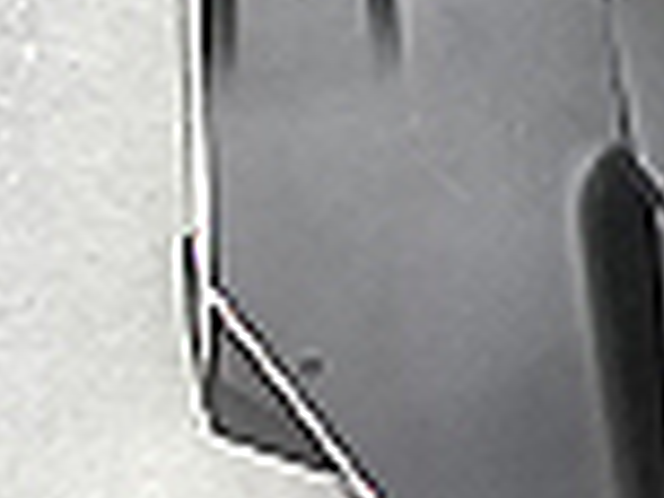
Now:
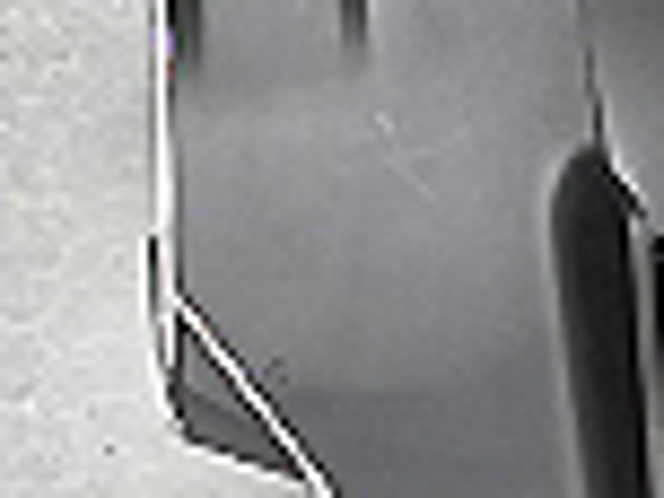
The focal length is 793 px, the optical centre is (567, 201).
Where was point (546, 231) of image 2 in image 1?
[574, 229]
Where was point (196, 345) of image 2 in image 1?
[231, 340]
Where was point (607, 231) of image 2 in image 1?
[634, 227]
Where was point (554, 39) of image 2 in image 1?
[582, 38]
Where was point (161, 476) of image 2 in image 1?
[189, 469]
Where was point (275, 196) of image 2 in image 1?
[308, 194]
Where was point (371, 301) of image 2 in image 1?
[402, 297]
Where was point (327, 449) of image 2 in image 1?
[360, 444]
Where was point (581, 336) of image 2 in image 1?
[609, 333]
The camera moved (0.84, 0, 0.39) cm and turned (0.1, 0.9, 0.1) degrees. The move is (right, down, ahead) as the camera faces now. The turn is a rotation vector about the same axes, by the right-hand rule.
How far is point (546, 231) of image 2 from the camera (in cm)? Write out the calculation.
In image 1: (574, 229)
Lens distortion: small
With the camera's turn undone = (574, 229) rotated by (-0.1, -0.9, -0.1) degrees = (562, 230)
Disparity in x = 562 − 546 = 16 px
Pixels from centre = 562 − 567 = -5 px
Depth = (focal length × move right − pixels from centre × move ahead) ÷ disparity = (793 × 0.84 − (-5) × 0.39) ÷ 16 = (666.12 − (-1.95)) ÷ 16 = 668.07 ÷ 16 = 41.8 cm
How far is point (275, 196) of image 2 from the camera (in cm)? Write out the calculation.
In image 1: (308, 194)
Lens distortion: small
With the camera's turn undone = (308, 194) rotated by (-0.1, -0.9, -0.1) degrees = (294, 196)
Disparity in x = 294 − 275 = 19 px
Pixels from centre = 294 − 567 = -273 px
Depth = (focal length × move right − pixels from centre × move ahead) ÷ disparity = (793 × 0.84 − (-273) × 0.39) ÷ 19 = (666.12 − (-106.47)) ÷ 19 = 772.59 ÷ 19 = 40.7 cm
